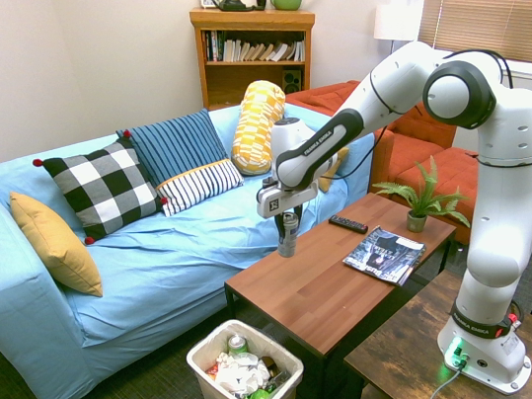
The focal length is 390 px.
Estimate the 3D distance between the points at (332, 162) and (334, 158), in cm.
1.2
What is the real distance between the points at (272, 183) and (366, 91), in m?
0.375
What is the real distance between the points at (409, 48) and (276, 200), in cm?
51.2
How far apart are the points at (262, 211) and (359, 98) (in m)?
0.420
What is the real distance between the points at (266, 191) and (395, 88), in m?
0.443
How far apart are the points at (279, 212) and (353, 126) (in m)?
0.392
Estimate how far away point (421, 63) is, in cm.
71.8
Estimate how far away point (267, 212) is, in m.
1.083
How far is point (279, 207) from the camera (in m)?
1.103
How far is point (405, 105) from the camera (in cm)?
78.0
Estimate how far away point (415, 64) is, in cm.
72.2
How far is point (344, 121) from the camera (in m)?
0.807
